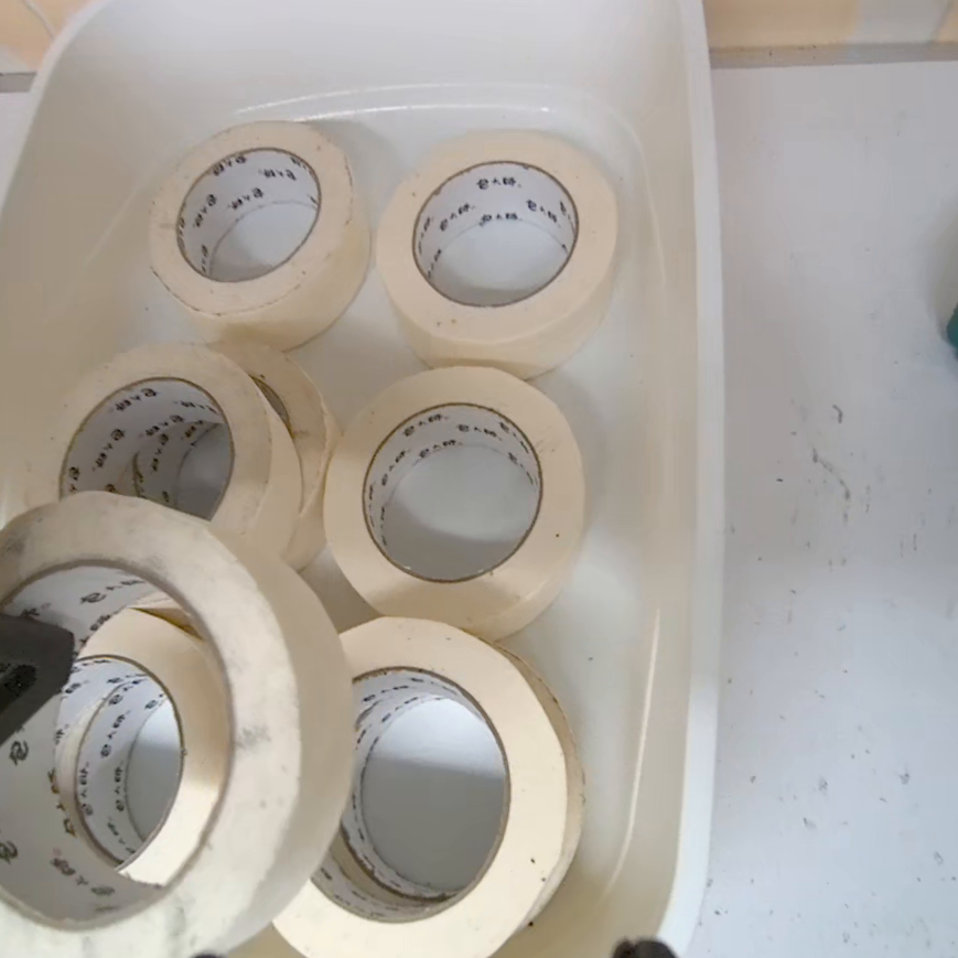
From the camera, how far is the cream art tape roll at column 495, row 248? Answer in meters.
Somewhere near 0.404 meters.
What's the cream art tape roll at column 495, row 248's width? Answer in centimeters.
Something like 11.9 centimeters.
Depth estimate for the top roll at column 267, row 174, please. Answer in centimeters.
Estimated at 42.2 centimeters.
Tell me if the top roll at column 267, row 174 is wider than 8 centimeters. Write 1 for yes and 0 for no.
1
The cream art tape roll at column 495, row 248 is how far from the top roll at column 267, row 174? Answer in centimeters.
I'd say 13.7 centimeters.
